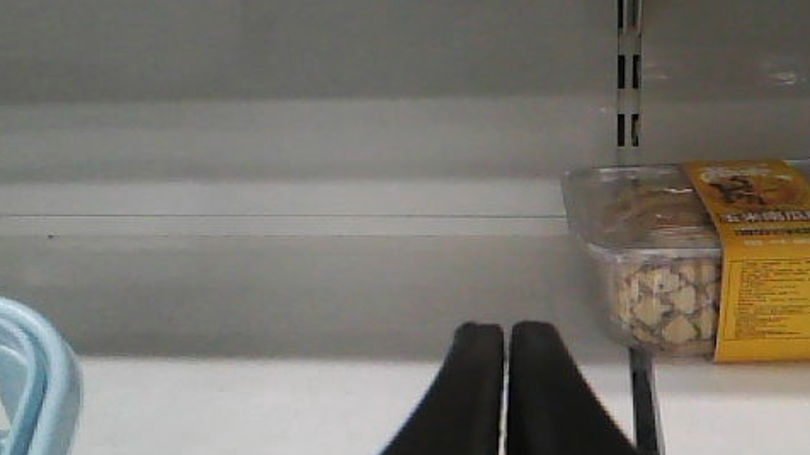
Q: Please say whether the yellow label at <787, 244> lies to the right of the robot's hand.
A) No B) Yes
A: B) Yes
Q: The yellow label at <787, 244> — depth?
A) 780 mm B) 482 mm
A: B) 482 mm
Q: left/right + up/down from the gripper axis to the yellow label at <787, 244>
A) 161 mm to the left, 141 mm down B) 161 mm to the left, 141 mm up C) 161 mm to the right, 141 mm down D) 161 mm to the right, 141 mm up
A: C) 161 mm to the right, 141 mm down
